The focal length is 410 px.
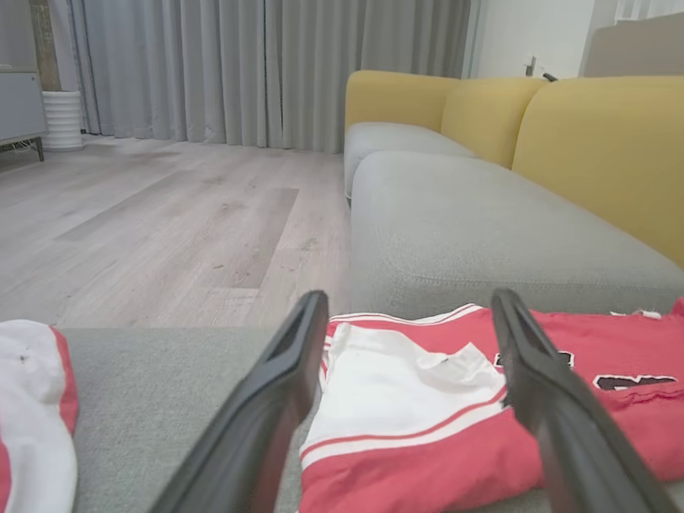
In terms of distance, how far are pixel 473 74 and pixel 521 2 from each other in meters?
0.79

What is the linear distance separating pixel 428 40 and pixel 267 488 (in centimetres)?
370.0

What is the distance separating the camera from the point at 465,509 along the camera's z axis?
18.5 centimetres

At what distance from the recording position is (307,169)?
2.80 metres

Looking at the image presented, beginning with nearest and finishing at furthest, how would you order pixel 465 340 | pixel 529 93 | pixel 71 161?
pixel 465 340
pixel 529 93
pixel 71 161

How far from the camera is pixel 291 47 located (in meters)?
3.29

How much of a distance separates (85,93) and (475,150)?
304.3cm

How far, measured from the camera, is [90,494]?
0.21m

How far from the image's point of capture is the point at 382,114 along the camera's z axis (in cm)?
277.2

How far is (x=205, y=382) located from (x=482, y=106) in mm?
1905

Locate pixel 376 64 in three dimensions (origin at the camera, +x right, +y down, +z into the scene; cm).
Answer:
(28.0, -153.6, 332.3)

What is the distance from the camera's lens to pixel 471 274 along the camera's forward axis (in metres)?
0.57

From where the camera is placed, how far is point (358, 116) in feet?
9.36

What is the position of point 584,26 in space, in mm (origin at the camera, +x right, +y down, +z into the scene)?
(982, -947, 1555)

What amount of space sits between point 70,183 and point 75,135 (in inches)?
35.29

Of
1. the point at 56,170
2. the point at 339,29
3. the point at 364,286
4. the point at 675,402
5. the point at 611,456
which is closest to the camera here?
the point at 611,456

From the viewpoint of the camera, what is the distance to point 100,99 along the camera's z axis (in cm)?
342.9

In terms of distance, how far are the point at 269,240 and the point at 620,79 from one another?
123.3 cm

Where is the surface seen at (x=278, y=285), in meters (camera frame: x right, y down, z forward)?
(-0.181, 0.085, 1.254)

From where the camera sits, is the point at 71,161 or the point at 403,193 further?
the point at 71,161

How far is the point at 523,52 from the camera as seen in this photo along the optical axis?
213.3 cm

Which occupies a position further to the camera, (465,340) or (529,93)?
(529,93)

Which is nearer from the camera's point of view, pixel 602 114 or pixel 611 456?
pixel 611 456
